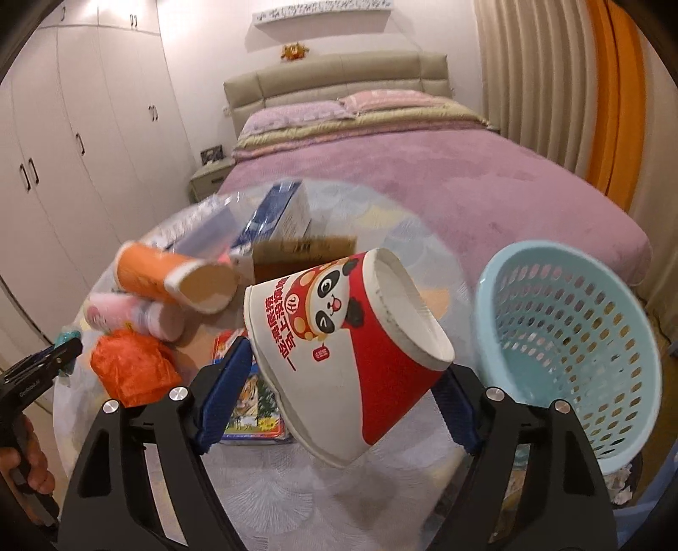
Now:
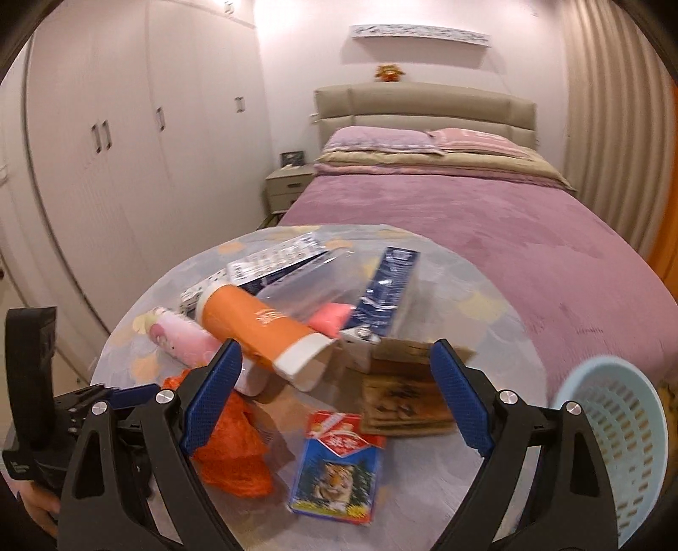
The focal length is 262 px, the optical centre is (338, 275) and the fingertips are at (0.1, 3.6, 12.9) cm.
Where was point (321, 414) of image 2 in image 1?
[224, 335]
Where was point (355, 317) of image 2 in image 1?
[240, 239]
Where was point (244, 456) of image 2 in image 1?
[159, 386]
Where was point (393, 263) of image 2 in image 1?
[278, 194]
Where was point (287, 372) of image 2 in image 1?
[171, 284]
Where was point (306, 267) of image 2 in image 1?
[206, 219]
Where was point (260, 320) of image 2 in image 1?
[156, 257]
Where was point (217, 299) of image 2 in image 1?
[125, 254]
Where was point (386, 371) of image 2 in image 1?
[272, 277]
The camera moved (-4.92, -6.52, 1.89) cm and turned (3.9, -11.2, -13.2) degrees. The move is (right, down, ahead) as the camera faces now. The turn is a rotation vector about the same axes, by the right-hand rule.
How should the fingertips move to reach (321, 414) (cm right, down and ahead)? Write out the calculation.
In image 1: (224, 335)
Lens distortion: too large to triangulate
Depth by eye ≈ 18.3 cm
Right of the camera ≈ -1.3 cm
Down from the camera ≈ 10.9 cm
Offset = (right, down, depth) - fingertips = (-1.3, 10.9, 18.3) - (0.1, 3.6, 12.9) = (-1.4, 7.3, 5.4) cm
If I closed now, would that point be between the fingertips? no
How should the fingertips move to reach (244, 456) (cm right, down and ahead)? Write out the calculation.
In image 1: (159, 386)
Lens distortion: too large to triangulate
Depth by eye ≈ 14.3 cm
Right of the camera ≈ -6.6 cm
Down from the camera ≈ 12.8 cm
Offset = (right, down, depth) - fingertips = (-6.6, 12.8, 14.3) - (0.1, 3.6, 12.9) = (-6.7, 9.2, 1.4) cm
If I closed now, would that point be between the fingertips? no
